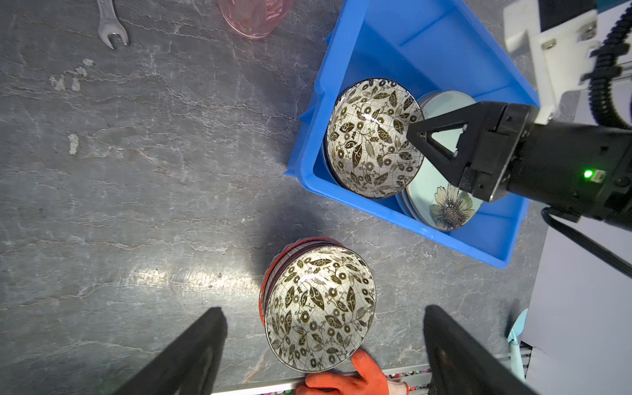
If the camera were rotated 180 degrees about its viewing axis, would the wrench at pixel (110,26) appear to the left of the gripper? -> no
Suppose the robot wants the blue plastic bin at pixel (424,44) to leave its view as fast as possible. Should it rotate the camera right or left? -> left
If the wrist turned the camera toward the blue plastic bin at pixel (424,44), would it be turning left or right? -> right
